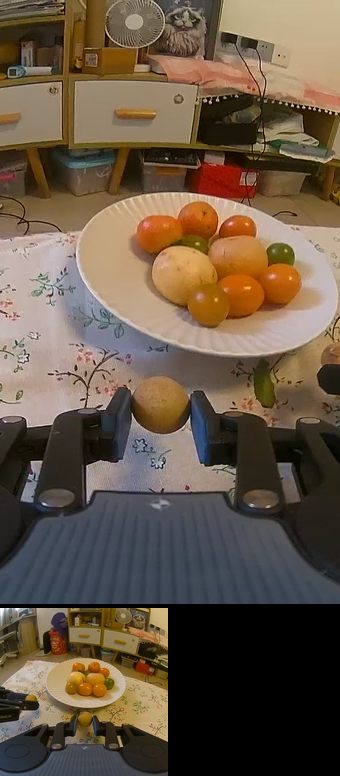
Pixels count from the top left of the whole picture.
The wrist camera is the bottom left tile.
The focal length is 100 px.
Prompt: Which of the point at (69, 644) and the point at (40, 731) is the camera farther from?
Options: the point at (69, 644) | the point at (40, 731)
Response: the point at (69, 644)

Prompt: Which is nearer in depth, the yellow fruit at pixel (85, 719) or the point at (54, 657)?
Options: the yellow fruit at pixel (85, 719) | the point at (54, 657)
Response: the yellow fruit at pixel (85, 719)

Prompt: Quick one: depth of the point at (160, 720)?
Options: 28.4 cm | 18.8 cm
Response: 18.8 cm

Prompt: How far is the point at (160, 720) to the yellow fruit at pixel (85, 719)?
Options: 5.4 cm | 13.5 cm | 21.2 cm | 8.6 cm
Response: 21.2 cm

